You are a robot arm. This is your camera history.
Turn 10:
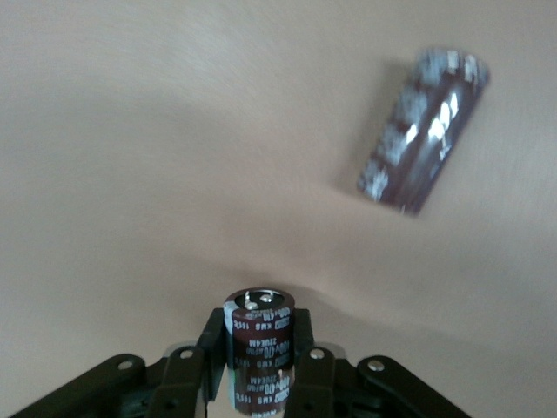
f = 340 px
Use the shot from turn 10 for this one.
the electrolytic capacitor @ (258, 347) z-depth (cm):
13.2
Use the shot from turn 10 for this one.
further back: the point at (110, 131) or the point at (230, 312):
point at (110, 131)
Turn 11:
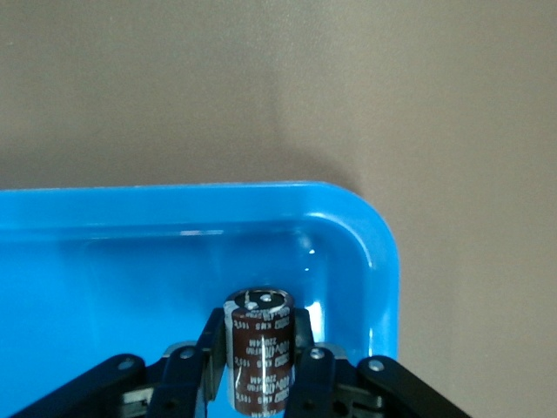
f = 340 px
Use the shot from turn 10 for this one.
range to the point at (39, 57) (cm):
16.9
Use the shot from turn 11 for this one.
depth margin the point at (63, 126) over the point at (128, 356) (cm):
3.5
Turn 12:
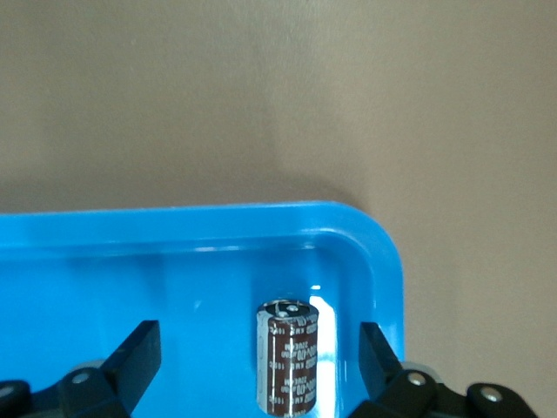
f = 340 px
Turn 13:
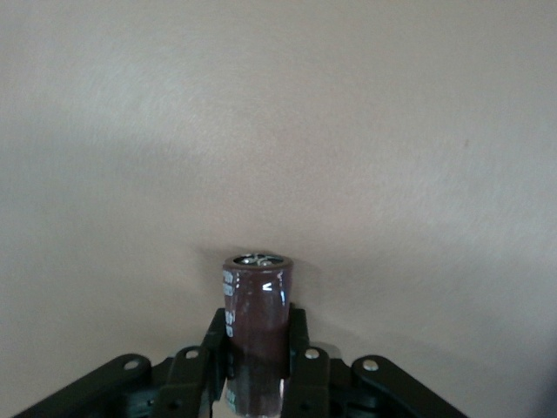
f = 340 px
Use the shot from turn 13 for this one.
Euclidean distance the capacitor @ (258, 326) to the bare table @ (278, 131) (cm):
8.6
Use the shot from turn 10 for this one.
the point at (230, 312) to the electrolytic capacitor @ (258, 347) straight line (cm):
1.8
